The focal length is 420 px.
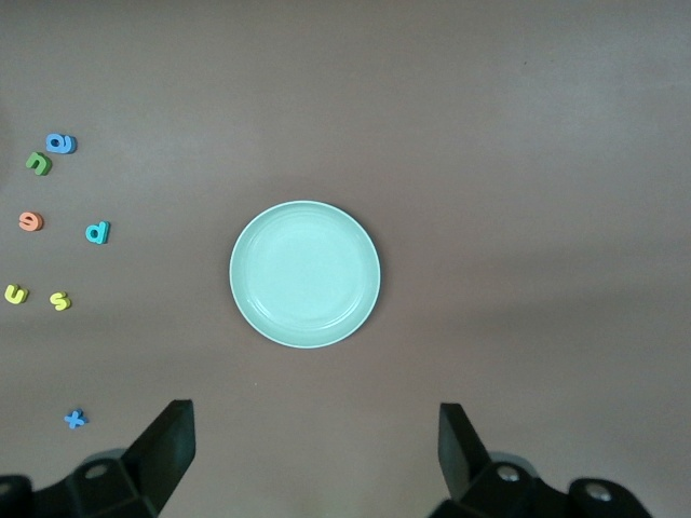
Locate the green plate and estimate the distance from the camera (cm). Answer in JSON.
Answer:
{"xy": [305, 274], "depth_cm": 56.9}

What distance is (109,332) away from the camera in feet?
1.97

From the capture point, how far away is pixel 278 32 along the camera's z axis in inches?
20.48

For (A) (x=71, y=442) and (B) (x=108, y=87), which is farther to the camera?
(A) (x=71, y=442)

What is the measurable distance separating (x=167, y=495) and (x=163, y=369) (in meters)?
0.54

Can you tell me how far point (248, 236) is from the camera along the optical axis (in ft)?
1.80

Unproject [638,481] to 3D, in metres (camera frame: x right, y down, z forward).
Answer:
(0.436, 0.333, 0.622)

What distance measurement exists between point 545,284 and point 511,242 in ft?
0.26

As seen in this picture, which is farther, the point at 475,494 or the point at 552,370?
the point at 552,370

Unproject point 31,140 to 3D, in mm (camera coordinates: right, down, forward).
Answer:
(-421, -160, 551)

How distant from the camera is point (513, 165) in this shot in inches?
21.38

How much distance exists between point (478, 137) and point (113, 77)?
1.567ft

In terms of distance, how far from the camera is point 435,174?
54.8cm

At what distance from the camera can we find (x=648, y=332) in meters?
0.58

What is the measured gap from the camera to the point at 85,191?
562 mm

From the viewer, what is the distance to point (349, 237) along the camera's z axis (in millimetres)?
553

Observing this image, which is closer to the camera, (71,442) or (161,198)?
(161,198)

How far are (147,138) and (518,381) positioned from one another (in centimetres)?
61.2
